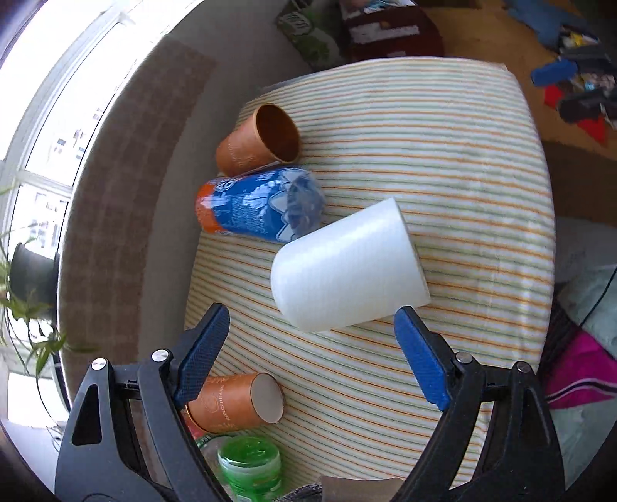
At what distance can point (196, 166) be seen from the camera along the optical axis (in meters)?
0.337

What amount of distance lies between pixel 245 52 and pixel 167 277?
466 millimetres

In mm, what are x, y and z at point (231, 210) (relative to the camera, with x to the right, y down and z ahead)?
(-68, -32, 202)

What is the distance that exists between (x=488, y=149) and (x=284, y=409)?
0.310 metres

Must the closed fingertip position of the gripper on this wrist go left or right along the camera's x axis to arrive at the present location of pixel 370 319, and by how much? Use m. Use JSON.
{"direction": "right", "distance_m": 0.039}

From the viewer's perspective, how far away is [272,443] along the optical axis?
19.0 cm

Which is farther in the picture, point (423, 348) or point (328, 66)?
point (328, 66)

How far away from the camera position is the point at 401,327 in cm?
9.9

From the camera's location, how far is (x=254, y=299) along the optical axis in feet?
0.790

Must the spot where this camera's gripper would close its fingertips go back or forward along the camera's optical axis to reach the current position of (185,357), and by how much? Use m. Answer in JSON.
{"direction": "back", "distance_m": 0.062}

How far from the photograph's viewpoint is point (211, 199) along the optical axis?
0.215 meters

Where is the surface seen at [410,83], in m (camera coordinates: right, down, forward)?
(0.112, -0.179, 0.200)

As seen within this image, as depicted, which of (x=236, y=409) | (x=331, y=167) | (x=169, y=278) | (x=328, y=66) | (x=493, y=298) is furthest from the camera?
(x=328, y=66)

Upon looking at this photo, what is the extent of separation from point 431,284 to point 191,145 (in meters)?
0.373

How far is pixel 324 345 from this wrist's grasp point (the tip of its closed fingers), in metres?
0.082

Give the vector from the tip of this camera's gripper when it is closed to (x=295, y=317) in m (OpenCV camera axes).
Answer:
(-0.009, 0.012, 0.019)

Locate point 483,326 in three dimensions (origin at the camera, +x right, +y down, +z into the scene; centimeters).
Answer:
(12.9, 5.9, 13.4)

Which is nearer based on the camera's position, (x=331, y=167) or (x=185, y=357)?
(x=185, y=357)

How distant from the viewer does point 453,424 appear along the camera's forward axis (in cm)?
4.1

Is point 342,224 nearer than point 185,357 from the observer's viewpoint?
No

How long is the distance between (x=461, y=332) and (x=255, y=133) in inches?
9.54

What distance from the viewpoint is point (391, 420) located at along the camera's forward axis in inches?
5.86

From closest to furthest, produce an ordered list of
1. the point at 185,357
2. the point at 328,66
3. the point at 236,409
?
the point at 185,357 → the point at 236,409 → the point at 328,66

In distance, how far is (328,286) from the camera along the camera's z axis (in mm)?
134

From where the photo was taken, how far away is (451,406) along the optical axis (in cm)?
4.9

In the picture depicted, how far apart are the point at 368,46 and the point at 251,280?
23.74 inches

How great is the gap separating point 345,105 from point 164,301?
14.37 inches
